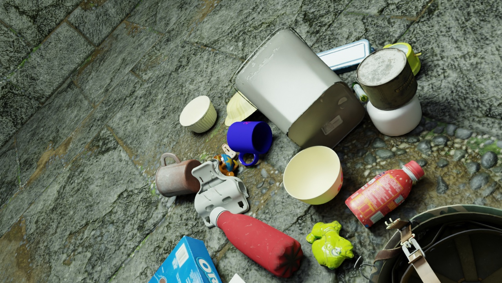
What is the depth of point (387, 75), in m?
0.630
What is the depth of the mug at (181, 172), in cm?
94.8
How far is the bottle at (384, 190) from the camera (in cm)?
62.5
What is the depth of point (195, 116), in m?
1.070
